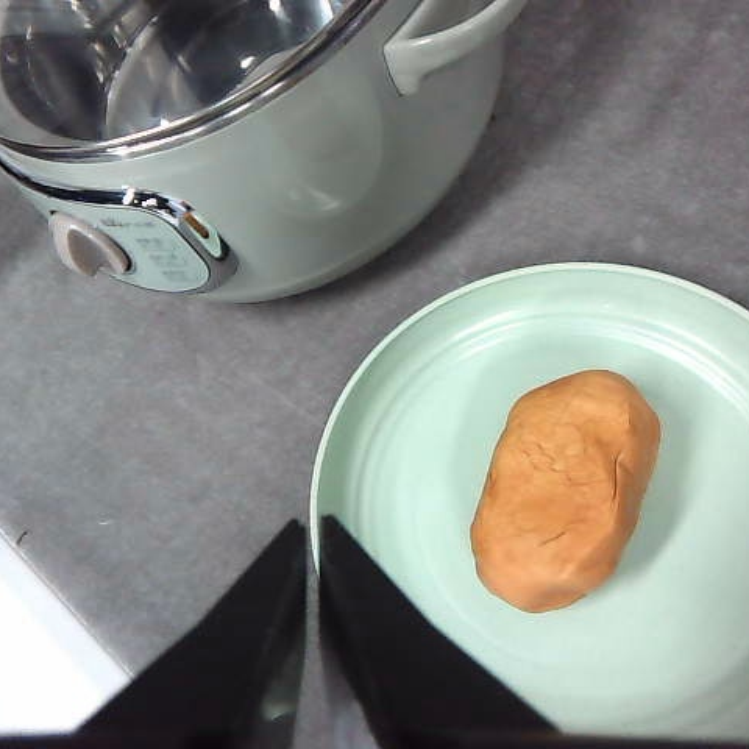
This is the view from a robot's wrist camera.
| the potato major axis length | 8.8 cm |
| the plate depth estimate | 25.2 cm |
